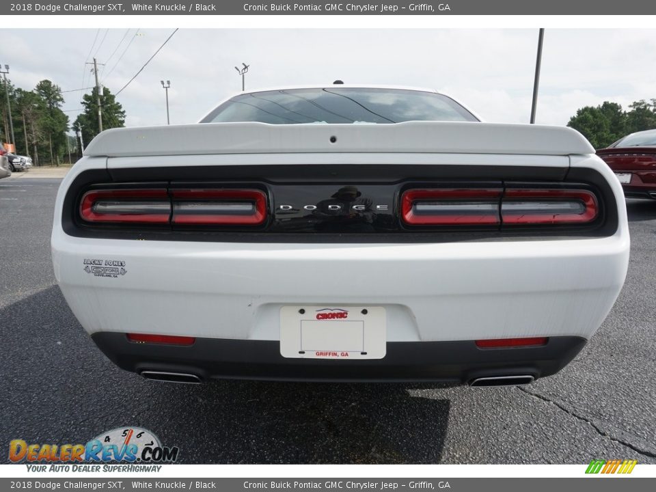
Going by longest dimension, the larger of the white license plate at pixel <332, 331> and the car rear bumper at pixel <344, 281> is the car rear bumper.
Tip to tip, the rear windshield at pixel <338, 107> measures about 133 centimetres.
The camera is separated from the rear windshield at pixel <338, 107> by 229 centimetres.
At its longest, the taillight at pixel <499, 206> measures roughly 58 centimetres.
